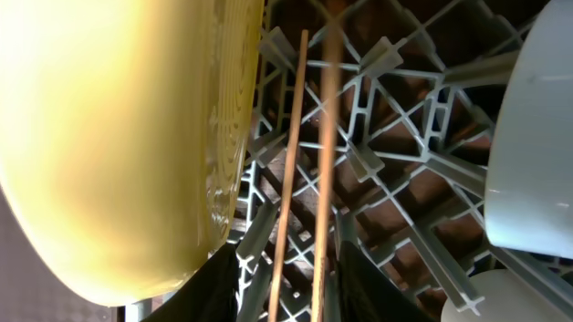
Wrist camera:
Input: How far would I have to move to get from the pale bluish-white dish at pixel (540,133) to the chopsticks at pixel (294,133) in a straight line? Measure in inches.
Output: 5.2 inches
Input: depth from camera for the chopsticks at pixel (294,133)
Measure in inches.
Output: 8.1 inches
Input: What's the additional depth of the spot at (315,196) compared with the pale bluish-white dish at pixel (540,133)? Measure in inches.
Output: 4.7 inches
Input: Camera distance of the spot at (8,238)? Measure in inches.
Output: 10.8 inches
